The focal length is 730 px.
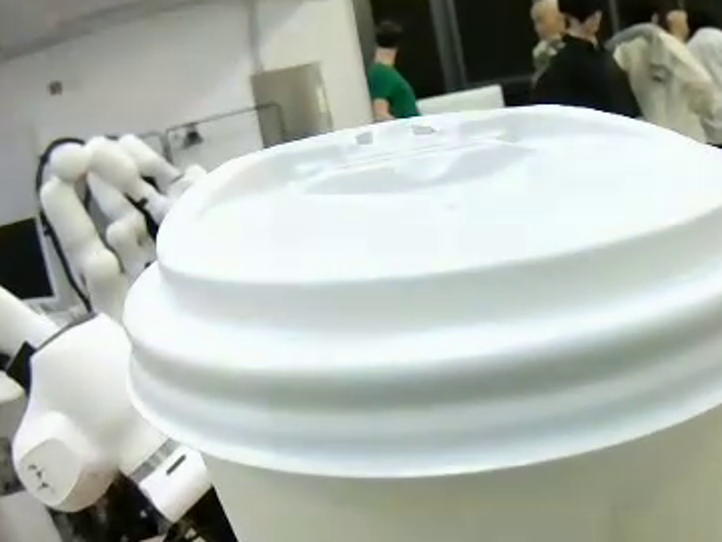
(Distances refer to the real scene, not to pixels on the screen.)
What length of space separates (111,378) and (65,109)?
241.35 inches

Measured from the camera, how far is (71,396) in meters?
0.560

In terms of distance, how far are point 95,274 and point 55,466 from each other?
165.0 cm

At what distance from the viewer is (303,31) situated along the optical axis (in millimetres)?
6298

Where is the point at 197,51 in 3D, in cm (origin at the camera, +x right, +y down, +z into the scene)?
(-146.4, -192.8, 614.9)

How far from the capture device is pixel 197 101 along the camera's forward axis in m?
6.204

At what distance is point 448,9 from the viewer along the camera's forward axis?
21.233ft

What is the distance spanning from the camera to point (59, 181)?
2094mm

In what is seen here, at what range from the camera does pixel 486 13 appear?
6527mm

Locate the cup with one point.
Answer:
(484,442)

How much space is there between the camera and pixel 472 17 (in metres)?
6.516

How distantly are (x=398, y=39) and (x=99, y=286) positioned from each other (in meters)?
2.941

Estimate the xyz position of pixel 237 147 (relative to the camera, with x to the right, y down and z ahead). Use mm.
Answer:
(-1092, -1082, 6307)

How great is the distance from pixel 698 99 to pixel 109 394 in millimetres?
3397

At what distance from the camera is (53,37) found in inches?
230.87
